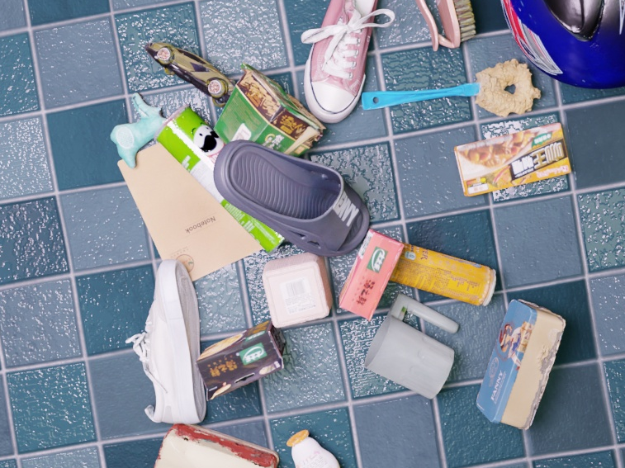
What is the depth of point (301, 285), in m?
1.017
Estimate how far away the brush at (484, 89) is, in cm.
109.4
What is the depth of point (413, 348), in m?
1.039
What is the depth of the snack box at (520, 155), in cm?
109.5
